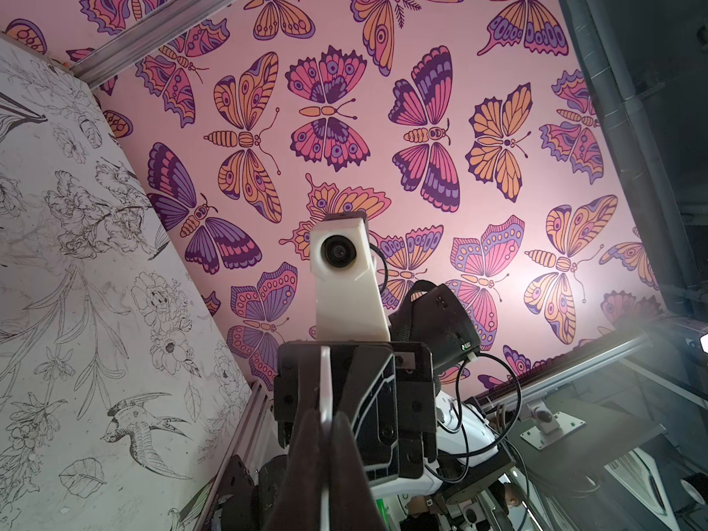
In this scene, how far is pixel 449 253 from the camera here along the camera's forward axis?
0.710 meters

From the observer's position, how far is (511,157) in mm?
684

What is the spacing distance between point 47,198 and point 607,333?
113.6 centimetres

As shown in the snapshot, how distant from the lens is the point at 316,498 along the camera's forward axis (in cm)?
6.4

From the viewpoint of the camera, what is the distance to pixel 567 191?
710 millimetres

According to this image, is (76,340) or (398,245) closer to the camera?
(76,340)

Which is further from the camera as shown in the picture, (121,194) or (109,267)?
(121,194)

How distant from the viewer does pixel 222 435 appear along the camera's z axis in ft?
1.671

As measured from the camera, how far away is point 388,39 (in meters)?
0.623

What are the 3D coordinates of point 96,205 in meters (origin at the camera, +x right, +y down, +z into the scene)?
(-0.416, -0.091, 0.441)

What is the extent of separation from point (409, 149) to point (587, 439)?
67.8 cm

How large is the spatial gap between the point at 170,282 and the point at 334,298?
1.590ft

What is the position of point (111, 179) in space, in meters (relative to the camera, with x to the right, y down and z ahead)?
(-0.445, -0.148, 0.502)

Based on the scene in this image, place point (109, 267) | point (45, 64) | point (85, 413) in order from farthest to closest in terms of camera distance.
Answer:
point (45, 64), point (109, 267), point (85, 413)

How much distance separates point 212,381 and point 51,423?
0.282m

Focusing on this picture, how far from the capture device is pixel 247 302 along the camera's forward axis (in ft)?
2.225

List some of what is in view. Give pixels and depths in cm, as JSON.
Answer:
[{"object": "plate", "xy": [326, 386], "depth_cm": 10.0}]

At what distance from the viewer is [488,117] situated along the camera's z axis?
665 millimetres
